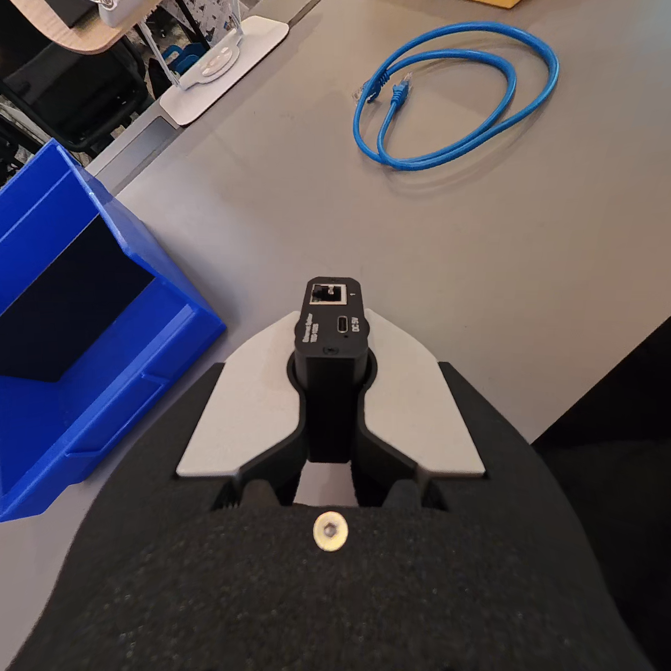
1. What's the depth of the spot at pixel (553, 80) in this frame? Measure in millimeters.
Somewhere near 216 millimeters.
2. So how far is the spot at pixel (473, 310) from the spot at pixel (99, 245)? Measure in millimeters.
Around 325 millimeters.
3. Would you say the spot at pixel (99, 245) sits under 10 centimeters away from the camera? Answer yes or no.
no
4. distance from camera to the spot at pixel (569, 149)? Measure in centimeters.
20.0 centimeters.
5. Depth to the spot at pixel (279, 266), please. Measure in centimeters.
Approximately 26.0 centimeters.
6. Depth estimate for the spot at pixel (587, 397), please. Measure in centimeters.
The camera is 14.7 centimeters from the spot at pixel (587, 397).
